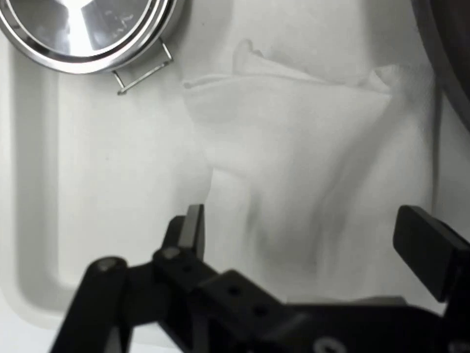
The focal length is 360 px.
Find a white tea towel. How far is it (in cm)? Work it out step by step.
Position in the image: (318, 145)
Endpoints: (213, 169), (432, 172)
Apparent span = √((432 − 213)² + (172 − 169)²) = 219 px
True span ≈ 11.6 cm
Distance = focal length × true span / apparent span = 360 × 11.6 / 219 = 19.1 cm
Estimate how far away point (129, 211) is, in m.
0.245
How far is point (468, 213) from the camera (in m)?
0.207
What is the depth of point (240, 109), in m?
0.180
